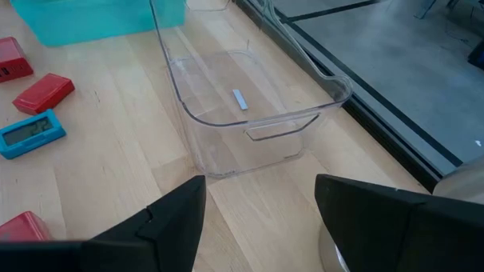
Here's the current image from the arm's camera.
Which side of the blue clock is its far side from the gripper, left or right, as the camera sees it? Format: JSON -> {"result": "left"}
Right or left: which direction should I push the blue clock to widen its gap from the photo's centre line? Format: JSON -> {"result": "left"}
